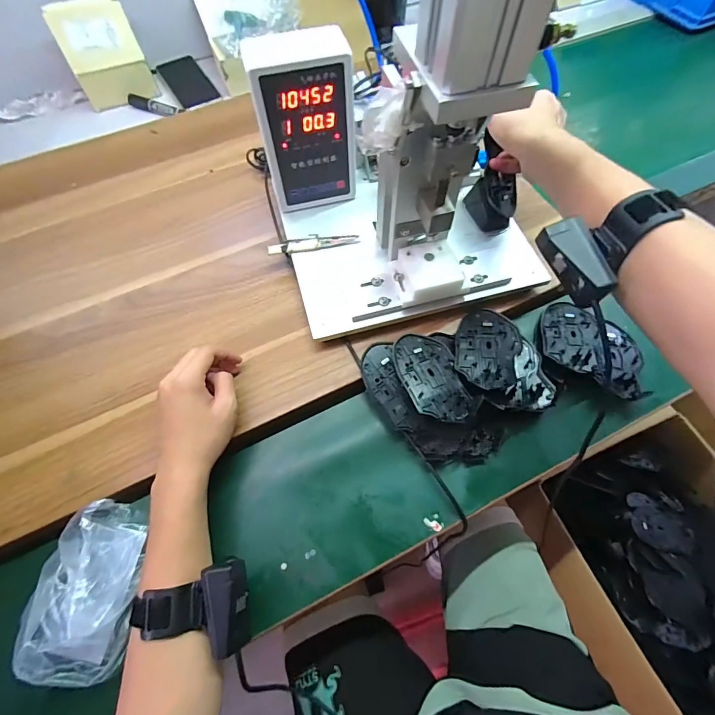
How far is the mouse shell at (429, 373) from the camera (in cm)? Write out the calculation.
Opposite edges: (410, 334), (452, 423)
Physical size across the view ~ 10.9 cm
Size in pixels = sqrt((452 - 410)**2 + (423 - 334)**2) = 98 px
Focal length ~ 380 px
Depth = focal length * physical size / size in pixels = 380 * 10.9 / 98 = 42.3 cm
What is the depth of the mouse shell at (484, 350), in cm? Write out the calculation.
Opposite edges: (487, 309), (487, 392)
Physical size across the view ~ 9.7 cm
Size in pixels = 392 - 309 = 83 px
Depth = focal length * physical size / size in pixels = 380 * 9.7 / 83 = 44.4 cm
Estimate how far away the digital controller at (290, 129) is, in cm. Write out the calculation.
Opposite edges: (289, 31), (323, 205)
Physical size across the view ~ 21.4 cm
Size in pixels = sqrt((323 - 289)**2 + (205 - 31)**2) = 177 px
Depth = focal length * physical size / size in pixels = 380 * 21.4 / 177 = 45.9 cm
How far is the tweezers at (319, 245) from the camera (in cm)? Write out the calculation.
Opposite edges: (268, 251), (358, 235)
Physical size across the view ~ 12.0 cm
Size in pixels = sqrt((358 - 268)**2 + (251 - 235)**2) = 91 px
Depth = focal length * physical size / size in pixels = 380 * 12.0 / 91 = 50.1 cm
